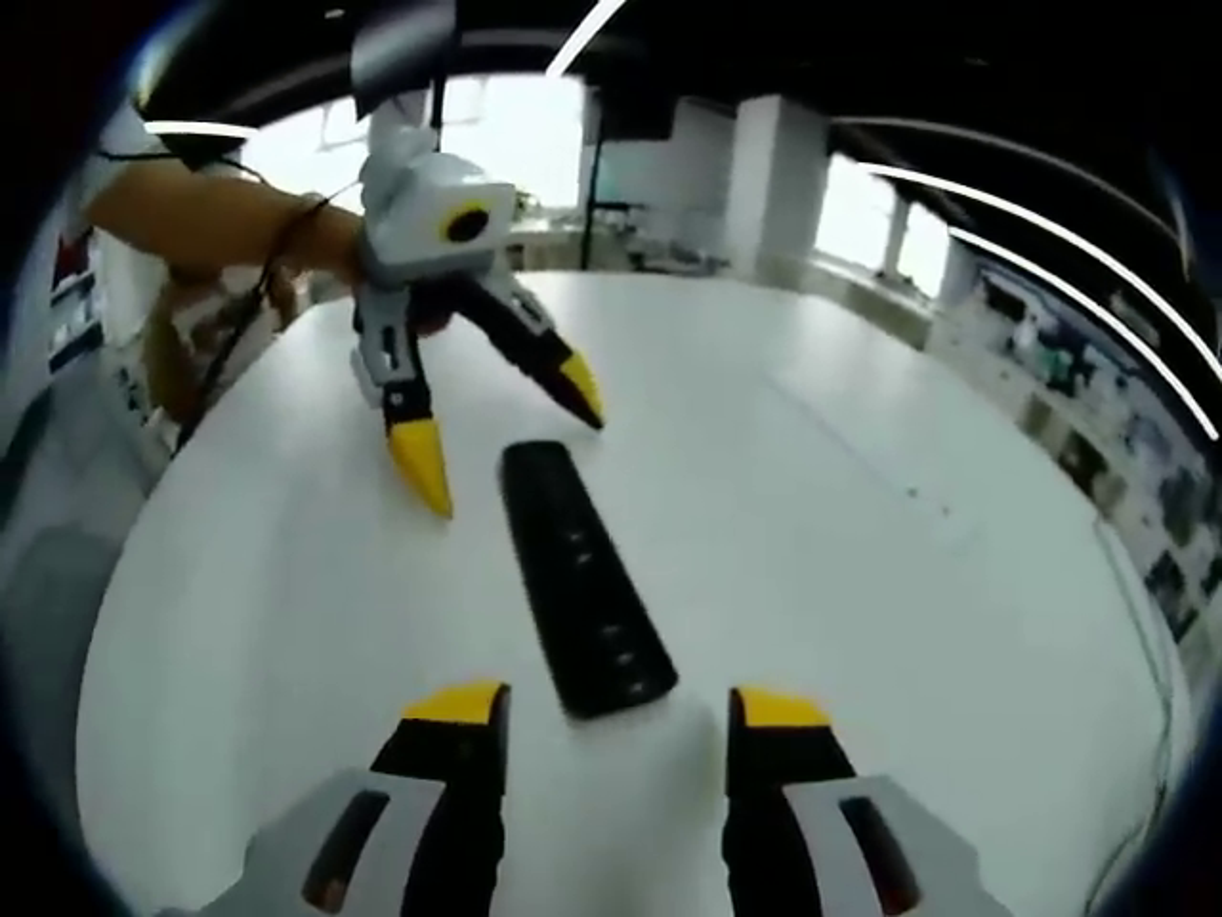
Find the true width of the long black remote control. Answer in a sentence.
Edge to edge, the long black remote control spans 4.1 centimetres.

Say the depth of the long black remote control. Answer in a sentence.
Seen from the camera, the long black remote control lies at a depth of 13.3 centimetres.

